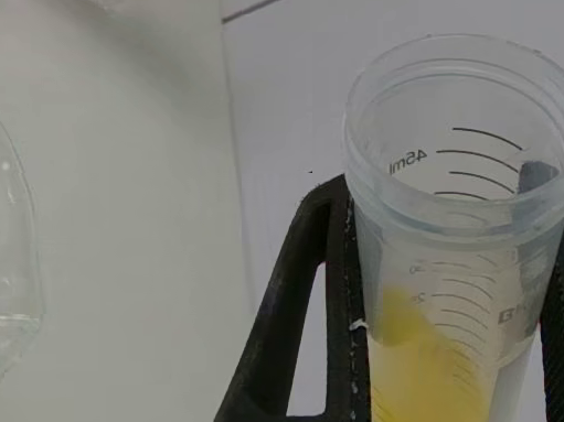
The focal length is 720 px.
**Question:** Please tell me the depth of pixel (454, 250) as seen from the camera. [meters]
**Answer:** 0.096 m

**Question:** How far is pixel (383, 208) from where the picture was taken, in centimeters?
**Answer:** 9.8 cm

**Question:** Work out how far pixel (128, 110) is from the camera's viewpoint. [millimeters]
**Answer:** 357 mm

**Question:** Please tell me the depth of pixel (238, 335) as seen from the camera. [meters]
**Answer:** 0.379 m

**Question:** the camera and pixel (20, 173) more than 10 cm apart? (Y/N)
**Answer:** Y

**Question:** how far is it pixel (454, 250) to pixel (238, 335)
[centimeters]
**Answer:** 29.3 cm

